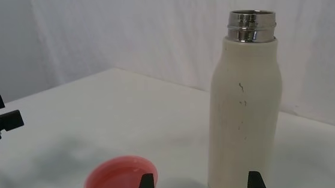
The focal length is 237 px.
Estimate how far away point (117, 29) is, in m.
0.72
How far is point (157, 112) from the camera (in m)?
0.54
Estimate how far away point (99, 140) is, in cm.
44.3
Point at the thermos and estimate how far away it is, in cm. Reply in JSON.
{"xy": [244, 136], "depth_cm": 20.5}
